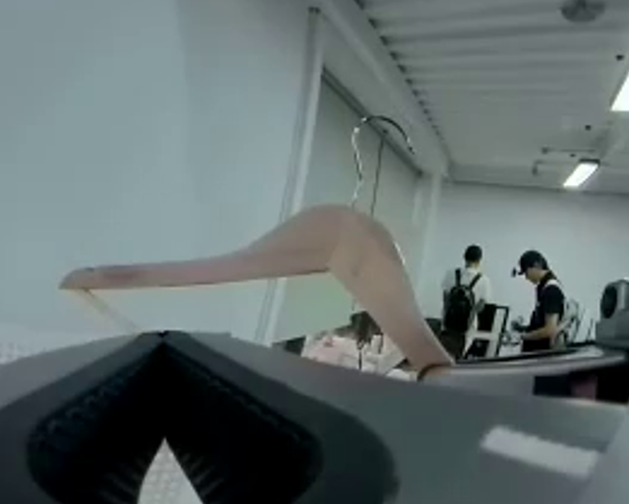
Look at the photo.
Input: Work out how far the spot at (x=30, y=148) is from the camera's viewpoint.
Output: Approx. 0.69 m.
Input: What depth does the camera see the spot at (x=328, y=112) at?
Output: Approx. 2.51 m.
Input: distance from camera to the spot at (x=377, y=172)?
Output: Approx. 3.53 m.
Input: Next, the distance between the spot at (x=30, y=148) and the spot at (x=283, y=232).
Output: Approx. 0.83 m.
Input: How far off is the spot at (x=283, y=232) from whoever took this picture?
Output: Approx. 0.25 m.
